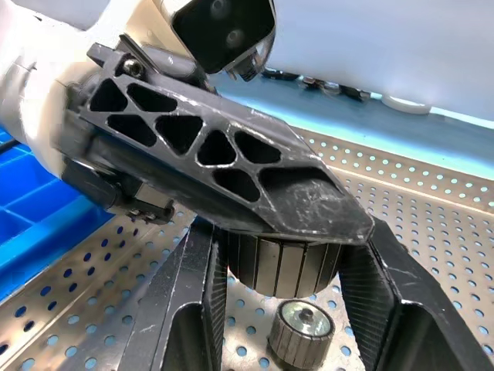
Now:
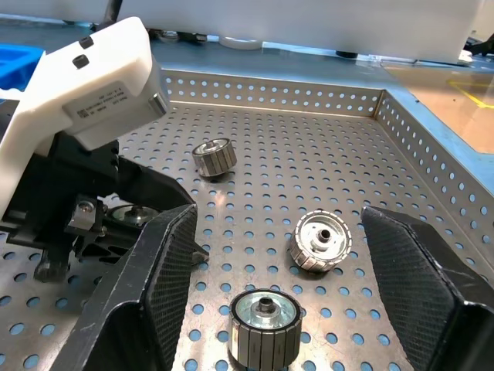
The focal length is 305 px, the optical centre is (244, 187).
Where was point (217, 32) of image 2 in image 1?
[381, 90]
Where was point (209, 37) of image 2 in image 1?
[372, 94]
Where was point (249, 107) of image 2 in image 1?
[415, 191]
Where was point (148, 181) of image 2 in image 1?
moved
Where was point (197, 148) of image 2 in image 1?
hidden
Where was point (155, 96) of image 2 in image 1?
moved
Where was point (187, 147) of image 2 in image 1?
hidden
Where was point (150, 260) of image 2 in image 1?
on the gripper
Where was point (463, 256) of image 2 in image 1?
out of view
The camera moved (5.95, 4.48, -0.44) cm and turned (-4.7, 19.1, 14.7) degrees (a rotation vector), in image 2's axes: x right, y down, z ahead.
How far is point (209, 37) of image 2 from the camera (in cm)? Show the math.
Match in image 1: (372, 94)
Lens distortion: small
Without the rotation = (372, 94) rotated by (4.7, -19.1, -14.7) degrees = (237, 57)
Shift in x = 237 - 209 = 28 px
Pixels from centre = 237 - 244 = -7 px
Depth = (focal length × move right - pixels from centre × move ahead) / shift = (305 × 5.95 - (-7) × (-0.44)) / 28 = (1814.75 - 3.08) / 28 = 1811.67 / 28 = 64.7 cm
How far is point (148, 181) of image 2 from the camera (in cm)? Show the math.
Match in image 1: it moved, so can't triangulate
Depth by eye ≈ 17.2 cm
